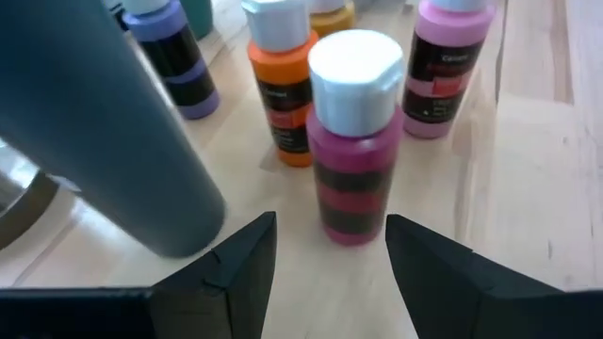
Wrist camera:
Setting something down next to the purple bottle at column 155, row 22 but not between the purple bottle at column 155, row 22 and the orange bottle at column 284, row 38, which side of the purple bottle at column 155, row 22 should it go, right or left?
=> Left.
For someone standing across from the camera and looking straight back at it, is the orange bottle at column 284, row 38 to the right or left of the pink paint bottle at column 453, row 20?
=> Right.
Assuming the lens faces north, is the purple bottle at column 155, row 22 west or east of the yellow bottle at column 340, row 22?
=> West.
If the yellow bottle at column 340, row 22 were pushed sideways until it fit snugly against the pink paint bottle at column 453, row 20, which way would it travel in the photo, right or left?
=> Right.
